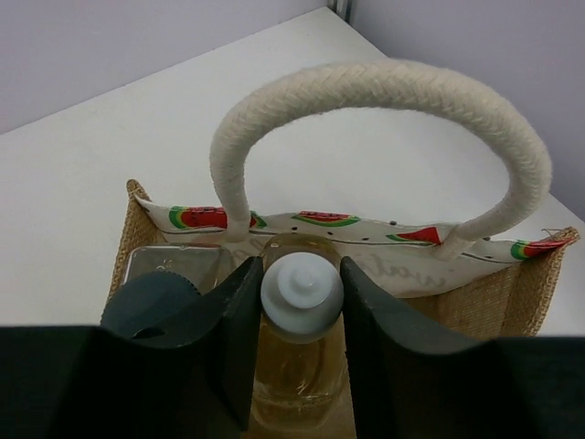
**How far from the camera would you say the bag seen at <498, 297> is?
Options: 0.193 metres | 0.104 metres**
0.193 metres

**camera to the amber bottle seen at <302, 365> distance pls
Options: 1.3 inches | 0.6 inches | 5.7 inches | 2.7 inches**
5.7 inches

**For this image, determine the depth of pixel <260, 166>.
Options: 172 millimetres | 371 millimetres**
371 millimetres

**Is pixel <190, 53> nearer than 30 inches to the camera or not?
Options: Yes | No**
Yes

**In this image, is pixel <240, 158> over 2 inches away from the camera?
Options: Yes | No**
Yes

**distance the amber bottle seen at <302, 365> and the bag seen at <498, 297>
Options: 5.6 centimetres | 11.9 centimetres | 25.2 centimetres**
11.9 centimetres

